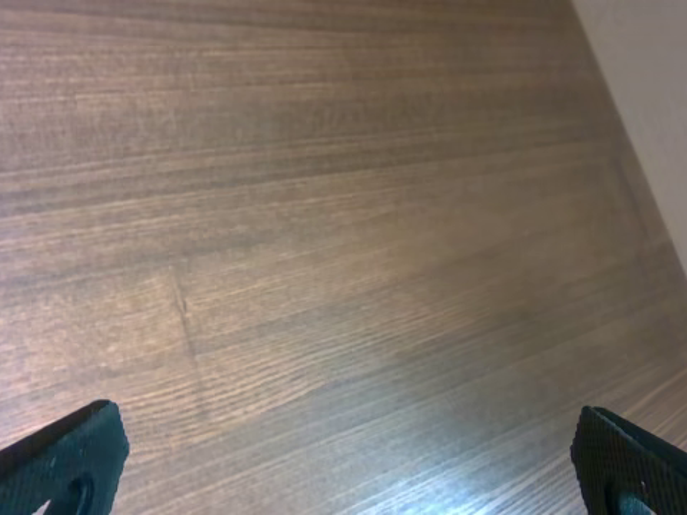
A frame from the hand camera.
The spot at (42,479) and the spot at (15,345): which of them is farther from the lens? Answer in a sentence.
Between the spot at (42,479) and the spot at (15,345), the greater distance from the camera belongs to the spot at (15,345).
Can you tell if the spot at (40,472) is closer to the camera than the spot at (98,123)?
yep
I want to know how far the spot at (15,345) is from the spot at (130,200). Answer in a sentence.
The estimated distance from the spot at (130,200) to the spot at (15,345) is 0.098 m.
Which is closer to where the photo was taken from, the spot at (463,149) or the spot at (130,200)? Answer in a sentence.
Between the spot at (463,149) and the spot at (130,200), the one closer to the camera is the spot at (130,200).
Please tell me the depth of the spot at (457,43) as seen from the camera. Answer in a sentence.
Seen from the camera, the spot at (457,43) lies at a depth of 0.427 m.
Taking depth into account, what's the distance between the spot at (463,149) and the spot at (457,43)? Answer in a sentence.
Going straight from the spot at (463,149) to the spot at (457,43) covers 0.109 m.
